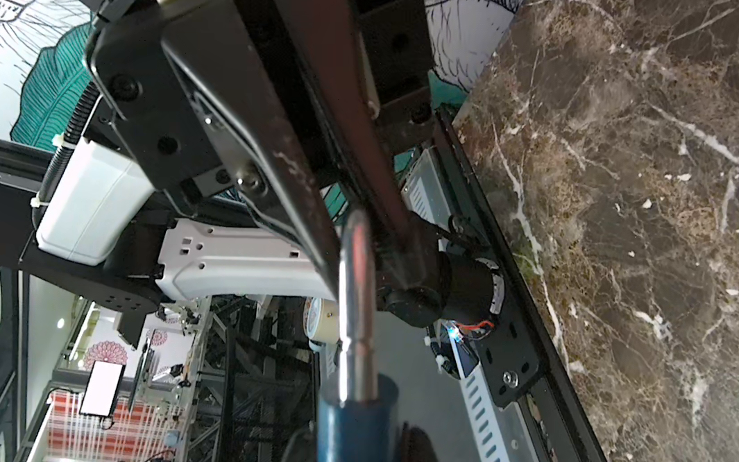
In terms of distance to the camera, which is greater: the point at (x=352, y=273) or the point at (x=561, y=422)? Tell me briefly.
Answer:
I'd go with the point at (x=561, y=422).
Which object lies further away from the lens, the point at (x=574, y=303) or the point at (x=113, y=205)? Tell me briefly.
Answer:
The farther one is the point at (x=574, y=303).
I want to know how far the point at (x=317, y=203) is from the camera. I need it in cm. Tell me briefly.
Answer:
9 centimeters from the camera.
